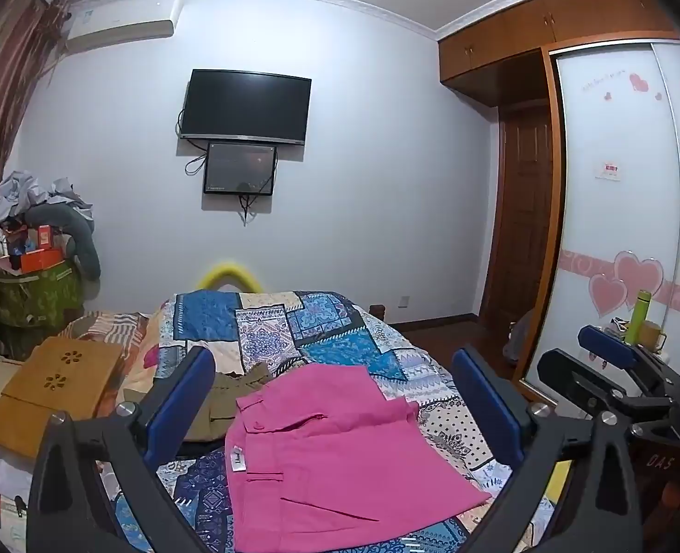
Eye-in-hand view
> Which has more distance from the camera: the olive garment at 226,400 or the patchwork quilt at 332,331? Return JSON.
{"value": "patchwork quilt"}
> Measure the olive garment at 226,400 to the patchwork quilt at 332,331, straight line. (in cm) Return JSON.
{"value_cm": 43.6}
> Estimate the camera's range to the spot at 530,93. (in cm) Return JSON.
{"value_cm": 153.6}
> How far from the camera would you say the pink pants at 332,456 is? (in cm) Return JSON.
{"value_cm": 34.9}
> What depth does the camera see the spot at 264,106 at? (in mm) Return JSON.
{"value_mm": 1385}
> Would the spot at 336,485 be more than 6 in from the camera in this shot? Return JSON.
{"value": true}
